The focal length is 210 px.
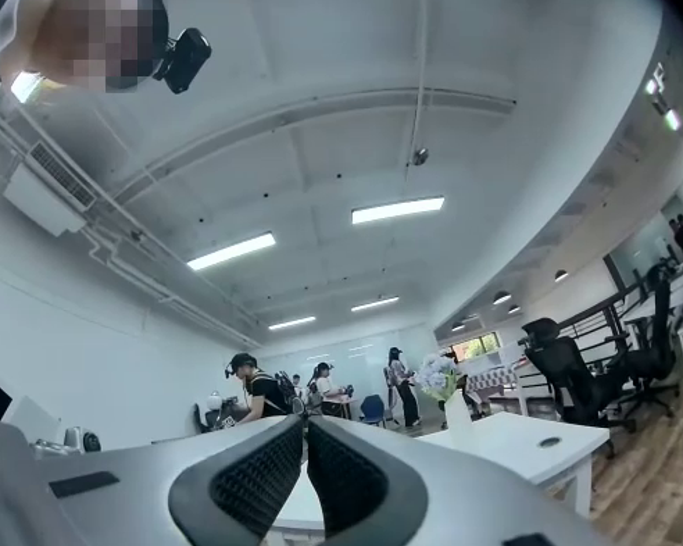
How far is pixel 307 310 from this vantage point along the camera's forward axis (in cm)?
623.3

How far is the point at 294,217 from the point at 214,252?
1.50 meters

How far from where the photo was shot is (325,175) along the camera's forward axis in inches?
115.76

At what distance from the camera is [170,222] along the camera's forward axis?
262.2cm

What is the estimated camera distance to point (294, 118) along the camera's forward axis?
2003mm

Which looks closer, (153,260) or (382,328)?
(153,260)

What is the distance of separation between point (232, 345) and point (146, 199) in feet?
13.59

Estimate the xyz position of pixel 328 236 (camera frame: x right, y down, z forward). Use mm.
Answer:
(-244, -697, 4064)

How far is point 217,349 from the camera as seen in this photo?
4.22m

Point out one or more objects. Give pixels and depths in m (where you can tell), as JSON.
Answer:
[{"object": "flowers", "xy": [437, 373], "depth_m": 0.525}, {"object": "table", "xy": [529, 443]}]

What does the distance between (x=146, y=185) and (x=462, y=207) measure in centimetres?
515.9

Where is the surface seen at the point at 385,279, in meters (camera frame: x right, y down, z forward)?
(1.263, 0.186, 6.101)

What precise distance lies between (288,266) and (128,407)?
3.88 meters

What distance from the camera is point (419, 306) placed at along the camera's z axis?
622.7 cm

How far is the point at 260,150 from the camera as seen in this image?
2333 millimetres

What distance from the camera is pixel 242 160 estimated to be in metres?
2.35

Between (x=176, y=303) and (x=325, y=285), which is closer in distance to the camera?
(x=176, y=303)

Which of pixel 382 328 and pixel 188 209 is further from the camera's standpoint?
pixel 382 328
